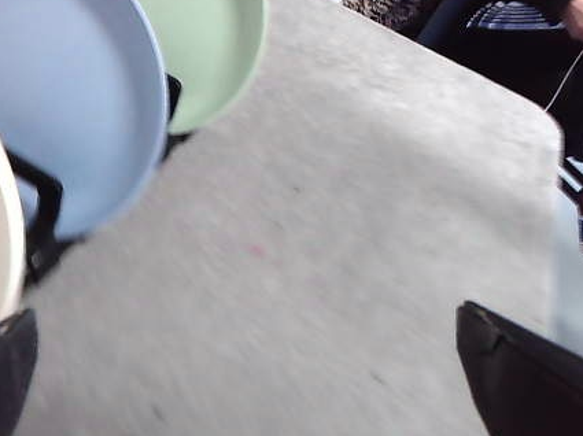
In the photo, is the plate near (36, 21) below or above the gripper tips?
above

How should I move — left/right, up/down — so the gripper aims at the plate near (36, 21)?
0.144 m to the left, then 0.037 m up

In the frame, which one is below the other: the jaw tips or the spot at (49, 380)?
the spot at (49, 380)

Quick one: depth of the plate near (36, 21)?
0.423 m

